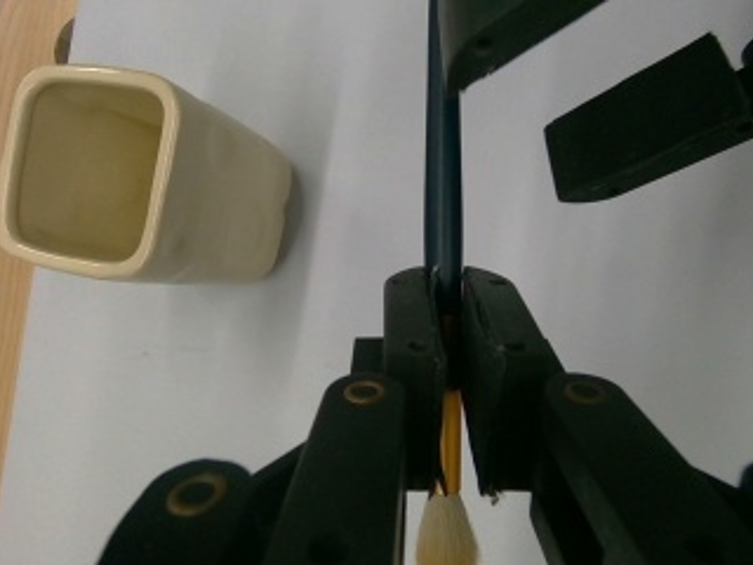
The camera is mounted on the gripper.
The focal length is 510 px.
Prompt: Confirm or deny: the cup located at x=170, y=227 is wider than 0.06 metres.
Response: yes

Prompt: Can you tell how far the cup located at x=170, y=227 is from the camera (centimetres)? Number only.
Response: 20

